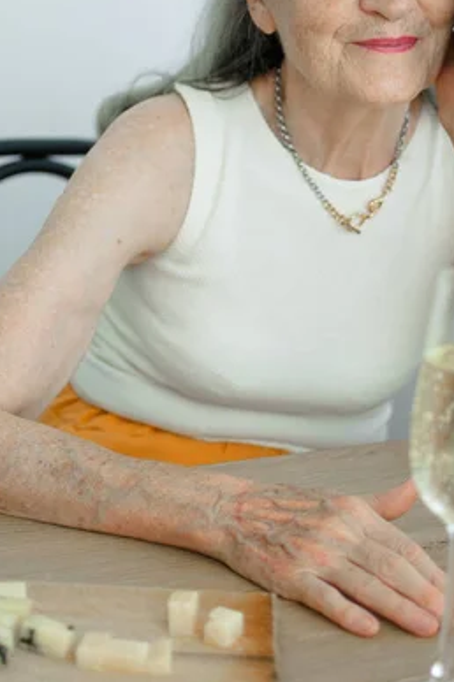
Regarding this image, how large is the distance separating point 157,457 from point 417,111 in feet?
1.90

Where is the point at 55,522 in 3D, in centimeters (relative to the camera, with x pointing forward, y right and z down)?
(131, -15, 16)

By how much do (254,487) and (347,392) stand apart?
1.93 feet

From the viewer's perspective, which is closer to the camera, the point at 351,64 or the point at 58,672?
the point at 58,672

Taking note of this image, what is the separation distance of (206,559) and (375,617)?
0.17 metres

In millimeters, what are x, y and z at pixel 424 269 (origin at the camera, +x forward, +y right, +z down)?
(1910, 256, -92)

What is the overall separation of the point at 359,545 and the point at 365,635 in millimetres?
102

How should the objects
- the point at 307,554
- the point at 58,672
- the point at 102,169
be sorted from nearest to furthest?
the point at 58,672 < the point at 307,554 < the point at 102,169

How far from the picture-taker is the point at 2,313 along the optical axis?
1552 millimetres

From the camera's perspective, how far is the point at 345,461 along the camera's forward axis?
58.7 inches

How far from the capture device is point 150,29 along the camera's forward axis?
286 cm

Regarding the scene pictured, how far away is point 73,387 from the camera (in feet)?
6.75

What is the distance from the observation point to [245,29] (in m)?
1.99

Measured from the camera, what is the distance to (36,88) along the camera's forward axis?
282 centimetres

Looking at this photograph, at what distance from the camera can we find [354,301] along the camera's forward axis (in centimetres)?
188

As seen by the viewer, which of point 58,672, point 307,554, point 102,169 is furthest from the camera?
point 102,169

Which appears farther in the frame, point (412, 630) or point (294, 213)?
point (294, 213)

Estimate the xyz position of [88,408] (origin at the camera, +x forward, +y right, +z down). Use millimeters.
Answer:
(2001, -185, 91)

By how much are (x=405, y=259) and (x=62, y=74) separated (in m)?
1.16

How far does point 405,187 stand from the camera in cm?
192

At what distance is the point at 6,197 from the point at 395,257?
1.22m

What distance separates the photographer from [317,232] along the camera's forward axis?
1889 mm

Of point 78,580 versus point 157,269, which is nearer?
point 78,580
